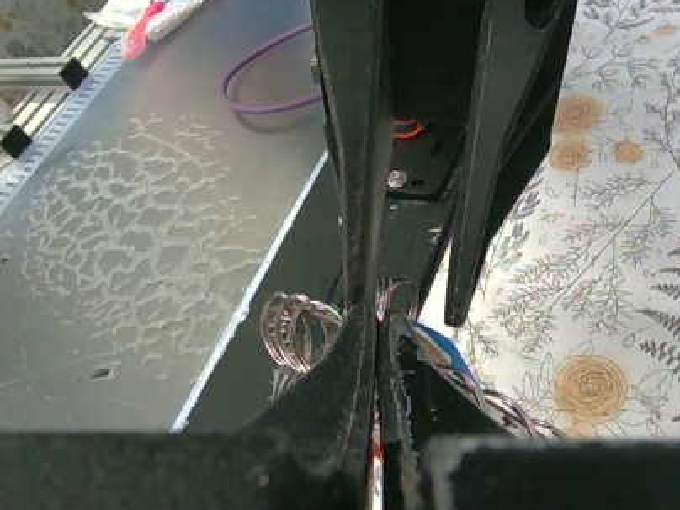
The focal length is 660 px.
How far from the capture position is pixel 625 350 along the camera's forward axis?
0.362 m

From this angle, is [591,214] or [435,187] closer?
[591,214]

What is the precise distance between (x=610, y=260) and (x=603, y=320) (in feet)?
0.141

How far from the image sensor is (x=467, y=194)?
160 mm

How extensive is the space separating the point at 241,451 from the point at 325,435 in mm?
45

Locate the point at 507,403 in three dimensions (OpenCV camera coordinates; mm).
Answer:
(94, 82, 363)

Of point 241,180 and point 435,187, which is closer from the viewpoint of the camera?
point 435,187

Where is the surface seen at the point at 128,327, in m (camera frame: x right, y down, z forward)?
(-0.160, 0.055, 0.515)

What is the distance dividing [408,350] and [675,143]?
0.392 metres

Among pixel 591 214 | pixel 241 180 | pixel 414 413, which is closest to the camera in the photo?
pixel 414 413

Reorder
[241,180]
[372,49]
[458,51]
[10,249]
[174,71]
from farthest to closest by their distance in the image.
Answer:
1. [174,71]
2. [10,249]
3. [241,180]
4. [458,51]
5. [372,49]

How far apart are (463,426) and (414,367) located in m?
0.023

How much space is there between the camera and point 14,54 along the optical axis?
207.2 cm

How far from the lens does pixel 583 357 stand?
0.369 meters

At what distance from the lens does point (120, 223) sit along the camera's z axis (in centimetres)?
59.5

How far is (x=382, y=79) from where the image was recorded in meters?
0.166

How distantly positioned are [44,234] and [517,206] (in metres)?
0.436

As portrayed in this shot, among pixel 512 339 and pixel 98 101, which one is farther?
pixel 98 101

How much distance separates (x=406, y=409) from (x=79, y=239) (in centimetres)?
56.9

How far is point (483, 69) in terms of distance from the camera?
0.154 metres

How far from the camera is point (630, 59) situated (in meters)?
0.485

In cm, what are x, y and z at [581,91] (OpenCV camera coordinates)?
(18.3, -12.4, 48.6)

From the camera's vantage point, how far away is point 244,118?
2.024ft
